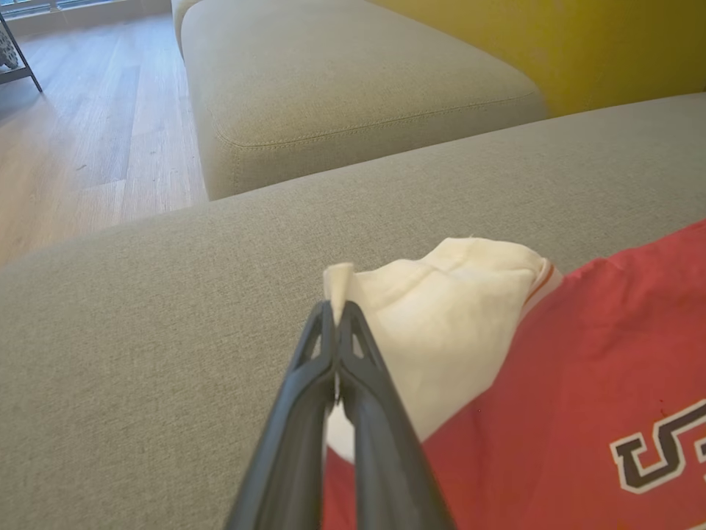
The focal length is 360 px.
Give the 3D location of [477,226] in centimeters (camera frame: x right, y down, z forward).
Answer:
(9.1, -2.8, 26.7)

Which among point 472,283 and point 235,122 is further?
point 235,122

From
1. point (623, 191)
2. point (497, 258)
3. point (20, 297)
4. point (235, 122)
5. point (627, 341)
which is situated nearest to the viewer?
point (497, 258)

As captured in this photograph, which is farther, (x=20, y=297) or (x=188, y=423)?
(x=20, y=297)

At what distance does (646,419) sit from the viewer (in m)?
0.17

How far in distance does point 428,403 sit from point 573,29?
694 mm

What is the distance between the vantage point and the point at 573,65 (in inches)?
23.04

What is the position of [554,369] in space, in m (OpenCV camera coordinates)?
(0.102, 0.053, 0.188)

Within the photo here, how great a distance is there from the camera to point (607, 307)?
8.33 inches

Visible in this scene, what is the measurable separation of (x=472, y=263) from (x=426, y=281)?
0.115 feet

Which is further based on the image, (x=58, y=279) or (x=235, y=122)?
(x=235, y=122)

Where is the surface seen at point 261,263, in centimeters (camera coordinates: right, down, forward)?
(-6.5, -0.1, 25.4)

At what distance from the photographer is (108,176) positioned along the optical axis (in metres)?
1.05

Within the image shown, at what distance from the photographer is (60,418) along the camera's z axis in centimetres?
18.4

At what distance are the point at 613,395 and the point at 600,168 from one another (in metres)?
0.22

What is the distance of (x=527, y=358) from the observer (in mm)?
192

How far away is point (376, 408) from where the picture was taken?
0.233 feet

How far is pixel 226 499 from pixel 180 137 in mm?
1299

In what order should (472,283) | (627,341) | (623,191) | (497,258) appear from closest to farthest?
(472,283) → (497,258) → (627,341) → (623,191)

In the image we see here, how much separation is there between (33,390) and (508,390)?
263 mm

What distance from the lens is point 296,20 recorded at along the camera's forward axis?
806 millimetres

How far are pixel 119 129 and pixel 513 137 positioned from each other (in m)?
1.40

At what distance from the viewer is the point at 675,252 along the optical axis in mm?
240
